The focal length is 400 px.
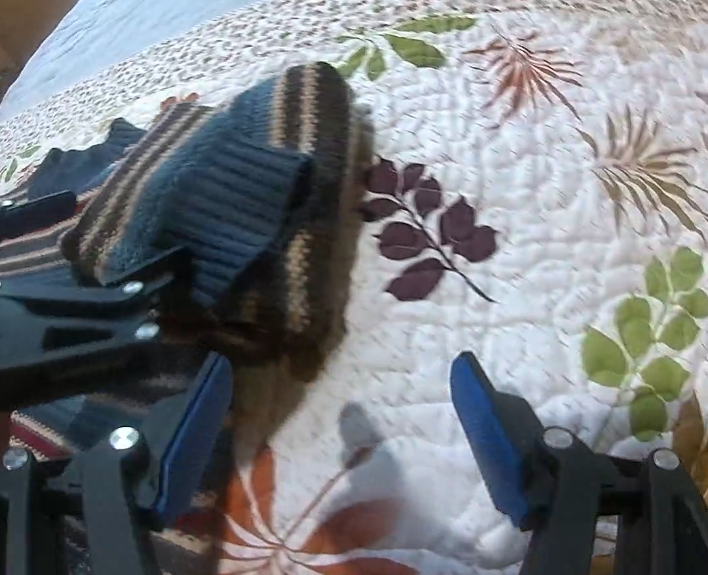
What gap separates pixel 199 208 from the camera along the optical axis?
0.191 metres

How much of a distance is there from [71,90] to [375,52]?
59.3cm

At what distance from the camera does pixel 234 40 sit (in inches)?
15.01

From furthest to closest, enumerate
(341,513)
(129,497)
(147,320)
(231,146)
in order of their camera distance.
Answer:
(231,146) > (341,513) > (147,320) > (129,497)

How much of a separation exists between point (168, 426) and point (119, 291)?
0.245 feet

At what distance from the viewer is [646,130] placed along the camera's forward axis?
18.3 cm

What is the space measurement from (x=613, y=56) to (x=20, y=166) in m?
0.734

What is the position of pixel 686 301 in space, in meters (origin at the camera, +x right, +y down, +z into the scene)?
(0.159, 0.010, 0.144)

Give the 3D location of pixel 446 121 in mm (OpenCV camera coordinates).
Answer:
(58, -102, 229)

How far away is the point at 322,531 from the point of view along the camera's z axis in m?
0.154

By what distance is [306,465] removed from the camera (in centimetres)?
17.0

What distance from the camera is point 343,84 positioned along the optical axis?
0.225 meters

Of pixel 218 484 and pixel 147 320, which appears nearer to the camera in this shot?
pixel 147 320

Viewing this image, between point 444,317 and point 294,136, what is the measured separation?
0.123 metres

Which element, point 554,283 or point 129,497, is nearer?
point 129,497

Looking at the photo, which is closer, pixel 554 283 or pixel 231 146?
pixel 554 283

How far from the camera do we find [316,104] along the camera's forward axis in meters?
0.213

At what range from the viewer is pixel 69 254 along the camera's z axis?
20.8 cm

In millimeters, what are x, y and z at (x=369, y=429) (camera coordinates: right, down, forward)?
(7, 63, 170)

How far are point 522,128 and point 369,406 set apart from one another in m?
0.177

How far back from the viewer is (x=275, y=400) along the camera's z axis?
0.188 meters

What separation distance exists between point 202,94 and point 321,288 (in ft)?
0.898

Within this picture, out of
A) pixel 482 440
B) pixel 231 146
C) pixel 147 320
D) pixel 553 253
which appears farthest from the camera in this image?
pixel 231 146
